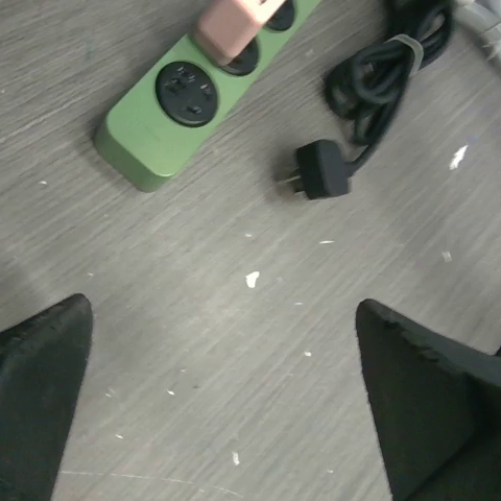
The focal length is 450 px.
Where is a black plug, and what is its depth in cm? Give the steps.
Pixel: (320, 177)
Edge pixels: (318, 140), (318, 198)
Apparent span = 198 - 140 = 58 px
Real span ≈ 3.4 cm
Depth = focal length · real span / apparent span = 450 · 3.4 / 58 = 26.4 cm
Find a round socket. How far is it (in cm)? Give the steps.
Pixel: (186, 88)
Edge pixels: (186, 62), (186, 125)
Apparent span = 125 - 62 = 63 px
Real span ≈ 3.5 cm
Depth = focal length · real span / apparent span = 450 · 3.5 / 63 = 25.0 cm
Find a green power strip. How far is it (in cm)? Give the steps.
Pixel: (146, 143)
Edge pixels: (172, 47), (236, 101)
Apparent span = √((236 - 172)² + (101 - 47)²) = 84 px
Real span ≈ 4.4 cm
Depth = focal length · real span / apparent span = 450 · 4.4 / 84 = 23.6 cm
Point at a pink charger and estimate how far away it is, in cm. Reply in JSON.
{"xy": [232, 21], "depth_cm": 21.6}
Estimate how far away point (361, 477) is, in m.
0.302
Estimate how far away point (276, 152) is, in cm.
29.8
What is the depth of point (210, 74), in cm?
24.6
